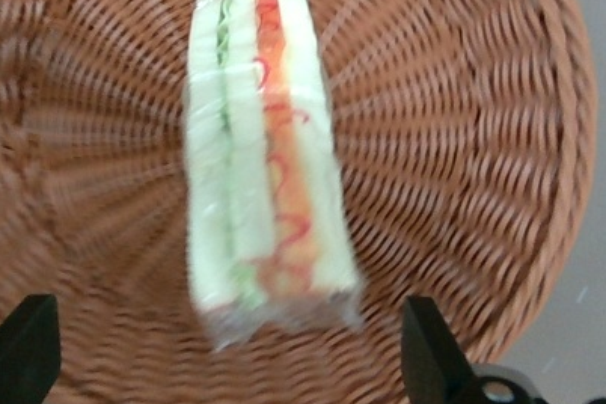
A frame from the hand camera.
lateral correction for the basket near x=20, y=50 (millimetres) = 109 to the left
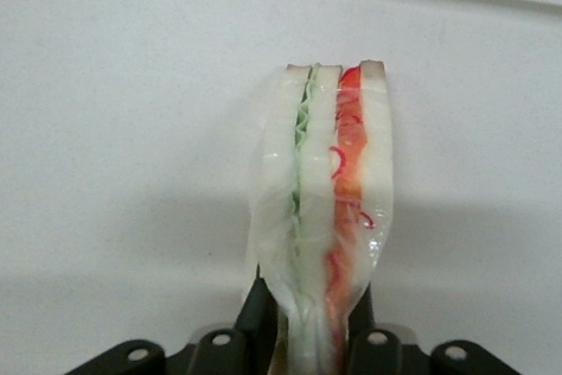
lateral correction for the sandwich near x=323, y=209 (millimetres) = 4 to the right
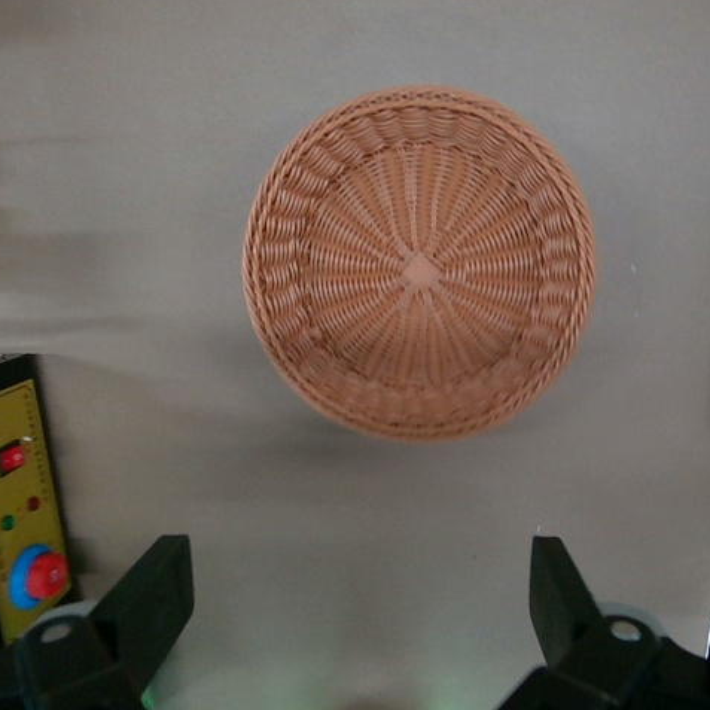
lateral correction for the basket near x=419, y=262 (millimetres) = 23 to the right
